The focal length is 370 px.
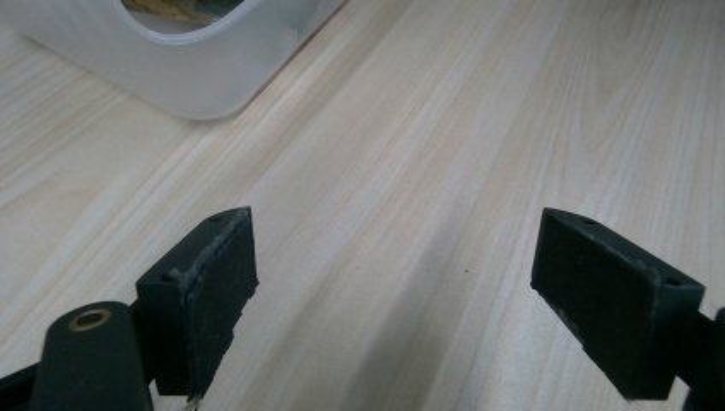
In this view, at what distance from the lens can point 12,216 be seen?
5.44 inches

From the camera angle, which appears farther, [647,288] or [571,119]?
[571,119]

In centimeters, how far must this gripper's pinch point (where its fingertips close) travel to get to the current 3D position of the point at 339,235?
3.8

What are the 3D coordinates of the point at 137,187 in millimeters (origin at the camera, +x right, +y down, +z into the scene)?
(-90, -7, 148)

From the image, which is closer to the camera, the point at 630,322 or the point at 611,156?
the point at 630,322

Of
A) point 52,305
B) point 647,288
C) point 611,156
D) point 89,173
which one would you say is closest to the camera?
point 647,288

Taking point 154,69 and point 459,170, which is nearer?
point 154,69

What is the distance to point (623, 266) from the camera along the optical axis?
68mm

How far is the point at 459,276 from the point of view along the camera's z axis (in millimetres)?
142

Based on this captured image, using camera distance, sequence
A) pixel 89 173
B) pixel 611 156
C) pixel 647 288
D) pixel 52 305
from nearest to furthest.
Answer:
pixel 647 288 < pixel 52 305 < pixel 89 173 < pixel 611 156

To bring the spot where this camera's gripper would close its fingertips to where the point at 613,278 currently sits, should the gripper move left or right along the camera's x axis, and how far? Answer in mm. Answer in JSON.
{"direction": "right", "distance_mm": 38}

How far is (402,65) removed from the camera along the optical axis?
192mm

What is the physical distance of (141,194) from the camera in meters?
0.147

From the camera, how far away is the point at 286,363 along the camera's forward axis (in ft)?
0.405

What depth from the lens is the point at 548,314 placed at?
5.46 inches

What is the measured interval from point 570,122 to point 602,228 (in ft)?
0.413

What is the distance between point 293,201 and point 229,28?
0.066 m

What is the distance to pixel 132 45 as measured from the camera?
0.391ft

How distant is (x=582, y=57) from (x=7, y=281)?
28.2 cm

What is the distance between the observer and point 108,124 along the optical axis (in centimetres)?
16.0

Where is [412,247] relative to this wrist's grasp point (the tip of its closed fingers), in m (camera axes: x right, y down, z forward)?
(0.010, 0.009, 0.033)

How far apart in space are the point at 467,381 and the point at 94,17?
0.559ft

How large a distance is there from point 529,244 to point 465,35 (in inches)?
4.93

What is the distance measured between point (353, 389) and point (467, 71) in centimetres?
16.1

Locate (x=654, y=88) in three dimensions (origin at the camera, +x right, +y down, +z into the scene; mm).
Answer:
(160, -64, 202)

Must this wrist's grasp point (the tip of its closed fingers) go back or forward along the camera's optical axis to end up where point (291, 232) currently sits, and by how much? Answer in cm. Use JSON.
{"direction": "forward", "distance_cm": 3.2}

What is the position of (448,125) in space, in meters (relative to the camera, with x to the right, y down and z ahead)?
(0.041, -0.038, 0.176)
